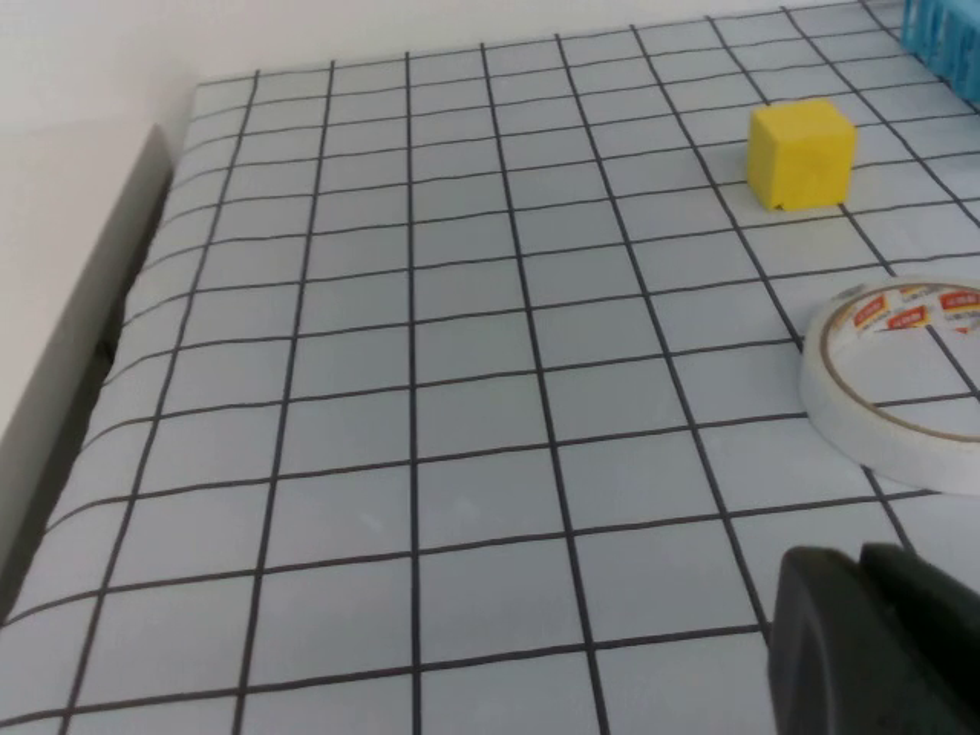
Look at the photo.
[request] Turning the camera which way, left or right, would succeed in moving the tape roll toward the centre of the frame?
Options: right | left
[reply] right
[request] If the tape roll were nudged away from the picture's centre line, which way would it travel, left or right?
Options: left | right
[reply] right
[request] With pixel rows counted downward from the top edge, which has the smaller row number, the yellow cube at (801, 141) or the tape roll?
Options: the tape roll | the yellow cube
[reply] the yellow cube
